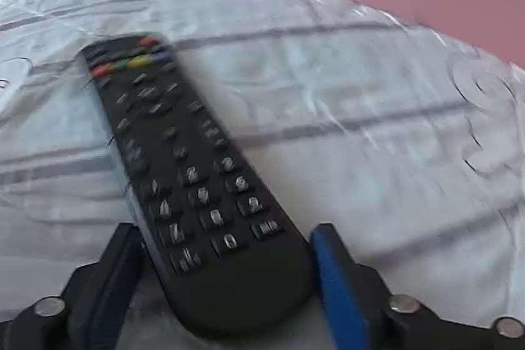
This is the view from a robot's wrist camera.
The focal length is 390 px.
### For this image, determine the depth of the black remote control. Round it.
4 in

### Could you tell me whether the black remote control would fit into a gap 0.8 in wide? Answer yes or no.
no

